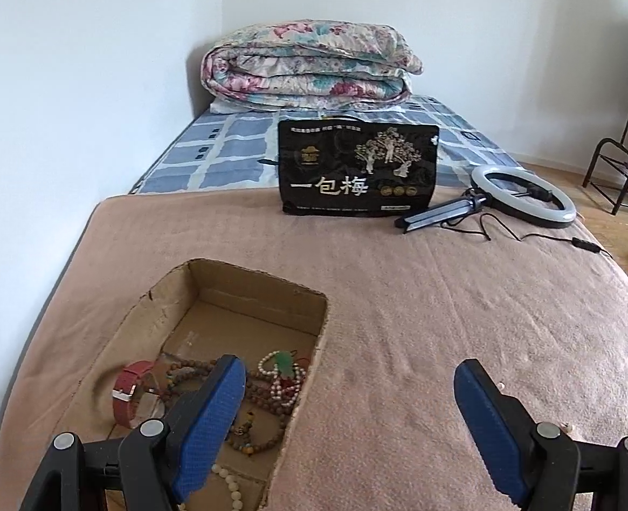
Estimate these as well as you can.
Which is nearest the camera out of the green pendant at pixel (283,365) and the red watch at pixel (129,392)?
The red watch

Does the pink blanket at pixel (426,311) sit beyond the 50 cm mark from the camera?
No

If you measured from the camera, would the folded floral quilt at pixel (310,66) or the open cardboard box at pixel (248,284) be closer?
The open cardboard box

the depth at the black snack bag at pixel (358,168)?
~47.3 cm

